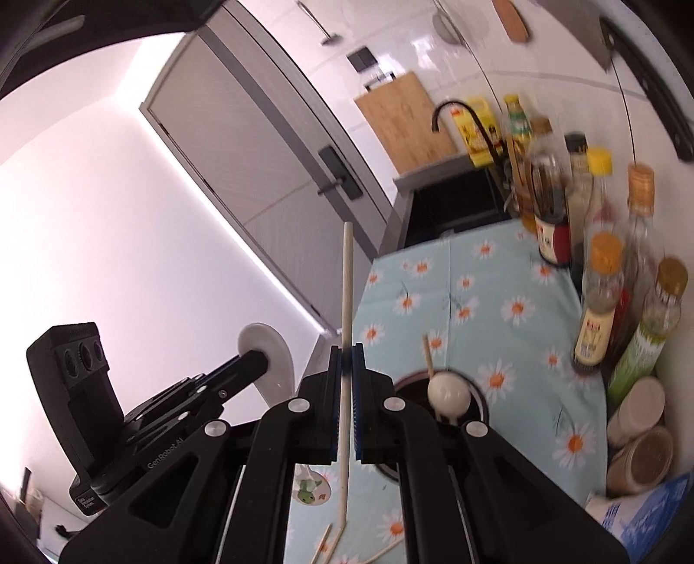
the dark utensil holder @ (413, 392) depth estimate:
23.2 cm
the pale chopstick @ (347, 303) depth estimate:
12.3 cm
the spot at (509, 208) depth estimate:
56.1 cm
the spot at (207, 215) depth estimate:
144.7 cm
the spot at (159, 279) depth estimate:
115.5 cm
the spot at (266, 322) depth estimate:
168.9 cm
